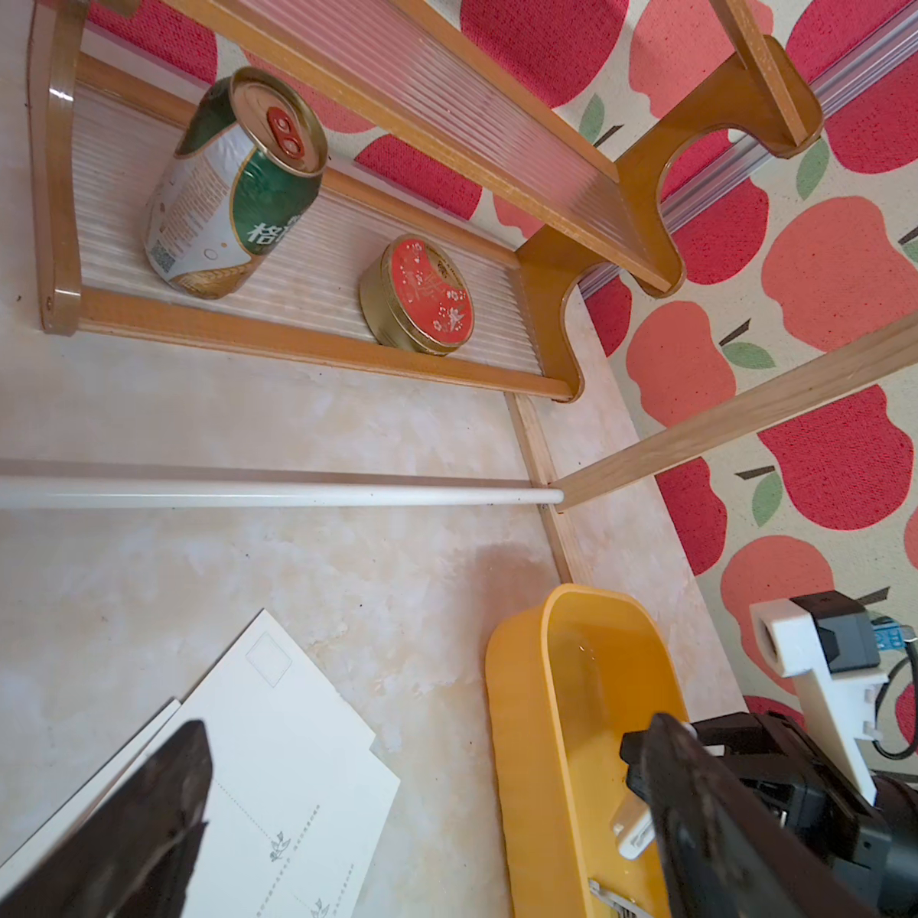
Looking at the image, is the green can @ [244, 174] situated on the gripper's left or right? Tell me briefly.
To center on the green can @ [244, 174], the arm must translate left.
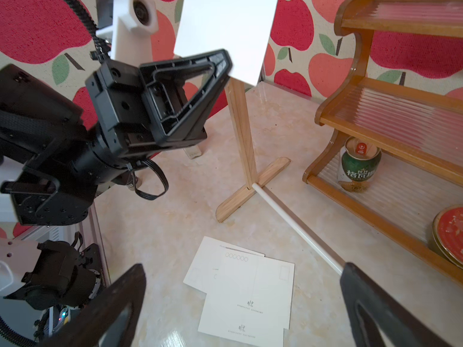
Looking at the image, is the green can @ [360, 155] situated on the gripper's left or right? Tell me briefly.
To center on the green can @ [360, 155], the arm must translate right.
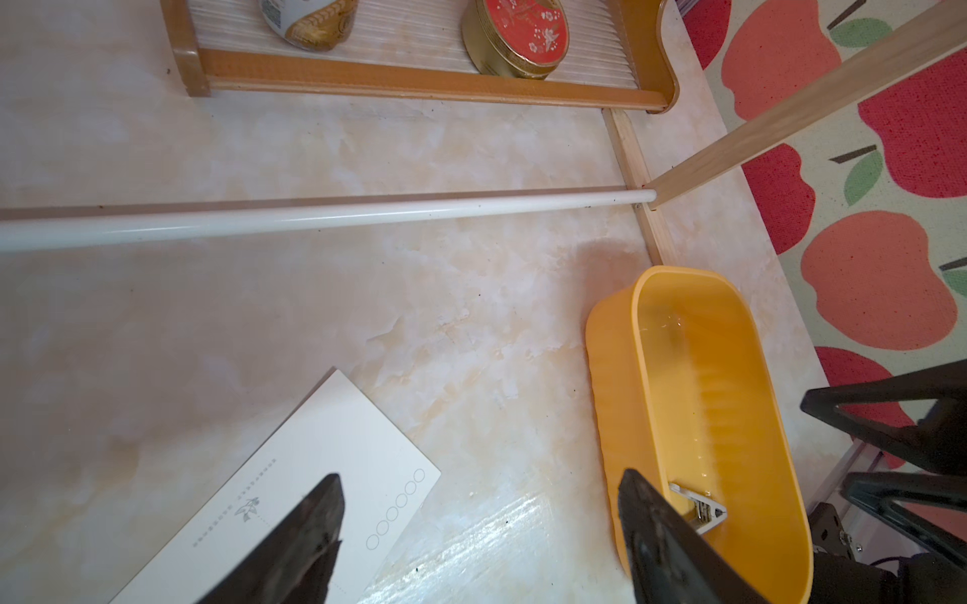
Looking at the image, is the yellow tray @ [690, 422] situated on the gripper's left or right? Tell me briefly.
To center on the yellow tray @ [690, 422], the arm must translate right.
